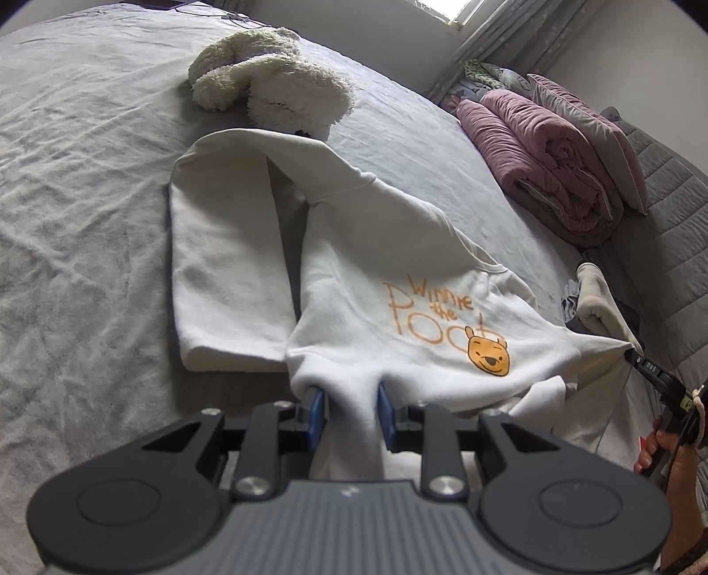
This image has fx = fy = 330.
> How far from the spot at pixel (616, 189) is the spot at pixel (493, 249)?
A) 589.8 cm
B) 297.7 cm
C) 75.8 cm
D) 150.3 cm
C
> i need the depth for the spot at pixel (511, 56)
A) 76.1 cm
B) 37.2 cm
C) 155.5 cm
C
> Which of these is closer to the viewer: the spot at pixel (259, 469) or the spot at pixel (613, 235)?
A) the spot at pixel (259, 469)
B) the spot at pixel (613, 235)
A
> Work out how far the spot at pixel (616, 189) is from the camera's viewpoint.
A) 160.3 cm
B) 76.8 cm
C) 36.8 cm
B
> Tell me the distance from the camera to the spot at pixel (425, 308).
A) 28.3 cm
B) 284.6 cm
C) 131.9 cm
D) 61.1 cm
A
